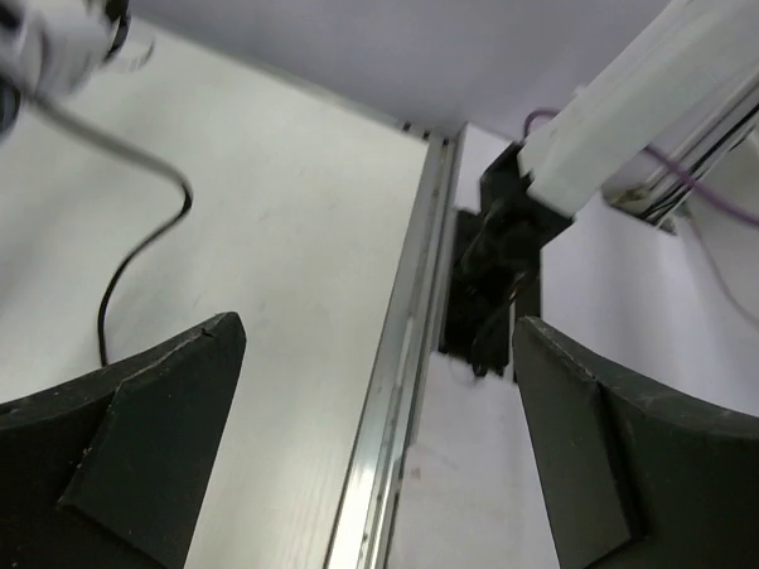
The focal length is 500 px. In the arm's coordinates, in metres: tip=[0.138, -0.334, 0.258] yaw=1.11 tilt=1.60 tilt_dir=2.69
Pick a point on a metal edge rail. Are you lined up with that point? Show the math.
Metal edge rail: at (362, 515)
Spot straight below the gripper: (254, 521)
Gap right in the picture ~ 0.073 m
Gap up in the picture ~ 0.011 m
Picture right, in the arm's axes = (cos(yaw), sin(yaw)) = (cos(1.11), sin(1.11)) = (0.445, 0.896)
Picture up, in the arm's axes = (-sin(yaw), cos(yaw)) = (-0.896, 0.445)
Move = gap right * picture right + gap up * picture up = 0.073 * (0.445, 0.896) + 0.011 * (-0.896, 0.445) = (0.023, 0.070) m
New position = tip + move = (0.138, -0.334) + (0.023, 0.070) = (0.161, -0.264) m
Distance to move = sqrt(0.023**2 + 0.070**2) = 0.074 m
Lined up (within 0.02 m)? 0.074 >= 0.02, so no
